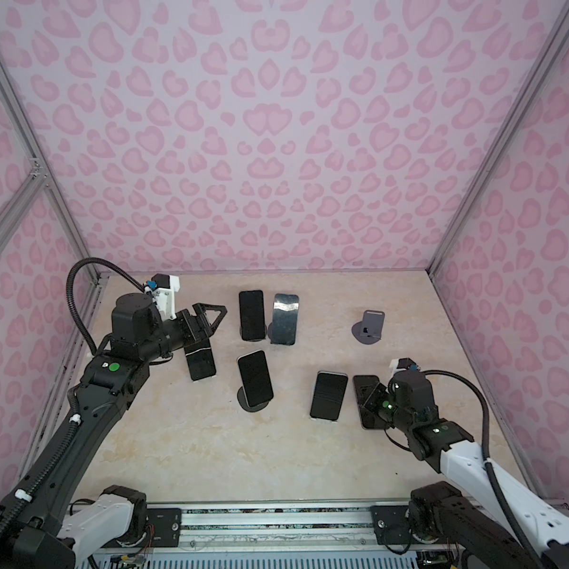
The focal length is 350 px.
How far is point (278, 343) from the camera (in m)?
1.02
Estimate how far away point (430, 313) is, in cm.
113.8
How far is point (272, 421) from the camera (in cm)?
89.8
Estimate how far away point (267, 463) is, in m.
0.83
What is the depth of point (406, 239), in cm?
117.0
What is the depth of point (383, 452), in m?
0.85
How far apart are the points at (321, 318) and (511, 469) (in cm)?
58.7
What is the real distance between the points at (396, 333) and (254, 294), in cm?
45.3
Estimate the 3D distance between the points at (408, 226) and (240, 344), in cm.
65.7
